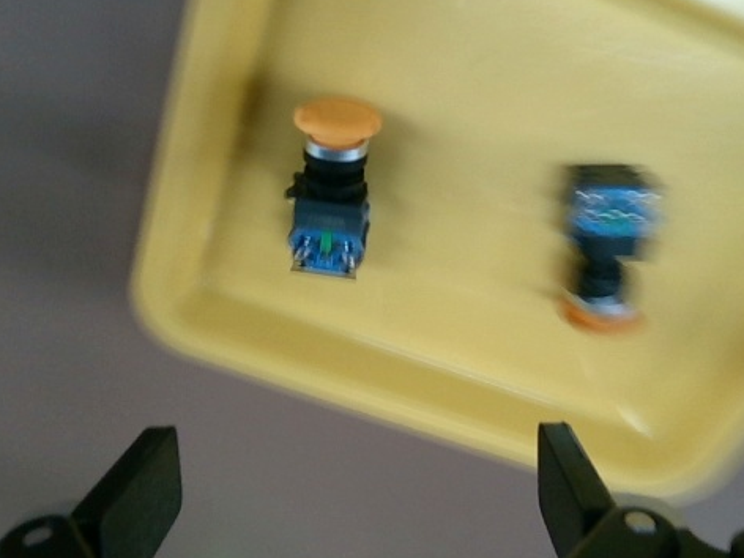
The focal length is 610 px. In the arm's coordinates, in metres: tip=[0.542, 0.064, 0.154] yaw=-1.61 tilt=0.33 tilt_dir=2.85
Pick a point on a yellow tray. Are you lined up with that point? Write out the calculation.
Yellow tray: pixel (530, 32)
Going straight down, the gripper lands at: (399, 200)
Error right in the image ≈ 0.058 m
Error up in the image ≈ 0.081 m
Image right, in the arm's axes = (cos(yaw), sin(yaw)) = (cos(-1.61), sin(-1.61)) = (-0.039, -0.999)
Image up, in the arm's axes = (-sin(yaw), cos(yaw)) = (0.999, -0.039)
Move = error right · image right + error up · image up = 0.058 · (-0.039, -0.999) + 0.081 · (0.999, -0.039) = (0.079, -0.061) m
Goal = tip + move = (0.542, 0.064) + (0.079, -0.061) = (0.621, 0.003) m
Distance to move = √(0.079² + (-0.061)²) = 0.100 m
Lined up (within 0.02 m)? 0.100 ≥ 0.02, so no
